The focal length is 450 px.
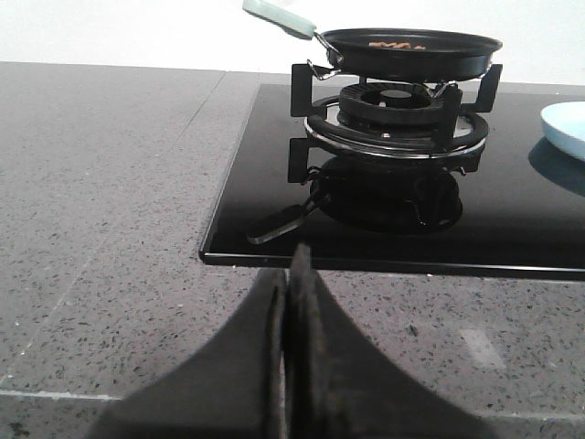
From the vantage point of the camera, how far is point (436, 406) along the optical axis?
61mm

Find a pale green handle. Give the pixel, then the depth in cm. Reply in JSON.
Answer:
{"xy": [279, 16], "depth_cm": 36.2}

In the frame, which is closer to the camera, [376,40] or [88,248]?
[88,248]

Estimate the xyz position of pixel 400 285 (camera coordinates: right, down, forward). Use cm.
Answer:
(5.7, 4.6, 23.7)

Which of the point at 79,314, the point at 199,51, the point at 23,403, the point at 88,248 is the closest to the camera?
the point at 23,403

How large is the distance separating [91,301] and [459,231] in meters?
0.21

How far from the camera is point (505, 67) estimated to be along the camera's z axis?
2.297ft

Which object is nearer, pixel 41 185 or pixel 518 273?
pixel 518 273

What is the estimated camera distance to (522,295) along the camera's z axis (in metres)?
0.23

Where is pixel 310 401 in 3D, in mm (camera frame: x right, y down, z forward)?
(3, 32, 72)

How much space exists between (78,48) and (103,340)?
62.6 centimetres

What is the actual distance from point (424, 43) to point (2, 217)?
1.389ft

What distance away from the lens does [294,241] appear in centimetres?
26.7

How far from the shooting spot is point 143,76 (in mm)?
648

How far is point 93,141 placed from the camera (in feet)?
1.35

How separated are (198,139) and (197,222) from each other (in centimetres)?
15.8

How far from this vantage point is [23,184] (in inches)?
12.94

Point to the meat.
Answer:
(397, 44)

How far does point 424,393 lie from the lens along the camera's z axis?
0.213 feet
